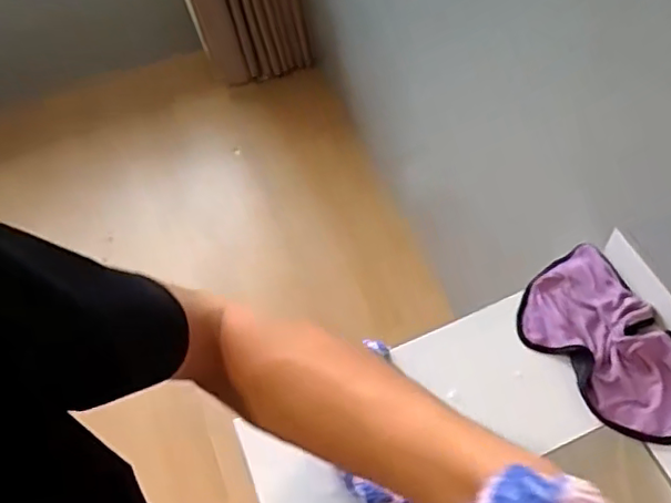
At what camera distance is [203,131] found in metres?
2.342

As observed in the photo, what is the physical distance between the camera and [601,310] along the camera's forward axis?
2.401 ft

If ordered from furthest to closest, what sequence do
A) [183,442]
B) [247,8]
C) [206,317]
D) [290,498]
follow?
1. [247,8]
2. [183,442]
3. [290,498]
4. [206,317]

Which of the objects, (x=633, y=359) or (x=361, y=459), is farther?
(x=633, y=359)

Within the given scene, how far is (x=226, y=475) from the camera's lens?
1.433 metres

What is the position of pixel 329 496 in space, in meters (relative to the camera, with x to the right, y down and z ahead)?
(-0.005, 0.255, 0.664)

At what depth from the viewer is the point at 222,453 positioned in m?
1.417

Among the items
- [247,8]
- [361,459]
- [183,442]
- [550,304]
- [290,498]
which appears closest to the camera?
[361,459]

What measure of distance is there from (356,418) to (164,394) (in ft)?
3.614

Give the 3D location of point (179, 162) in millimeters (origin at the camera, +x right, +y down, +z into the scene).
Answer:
(-585, -336, 2444)

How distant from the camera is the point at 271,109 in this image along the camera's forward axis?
235.4 cm

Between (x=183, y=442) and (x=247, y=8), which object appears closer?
(x=183, y=442)

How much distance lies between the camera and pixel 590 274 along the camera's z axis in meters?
0.759

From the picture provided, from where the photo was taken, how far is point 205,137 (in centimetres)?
234.9

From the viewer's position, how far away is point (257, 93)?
2.282 meters

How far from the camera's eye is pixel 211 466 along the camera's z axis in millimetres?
1427

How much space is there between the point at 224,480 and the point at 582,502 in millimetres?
1410

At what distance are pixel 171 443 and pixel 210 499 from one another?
0.533 ft

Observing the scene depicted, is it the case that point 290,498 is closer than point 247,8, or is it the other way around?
point 290,498

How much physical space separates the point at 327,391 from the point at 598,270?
527 mm

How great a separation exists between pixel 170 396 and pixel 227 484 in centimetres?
25.4

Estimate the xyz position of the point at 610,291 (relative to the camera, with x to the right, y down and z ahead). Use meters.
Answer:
(0.326, 0.048, 0.739)

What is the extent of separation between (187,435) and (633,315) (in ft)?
3.295
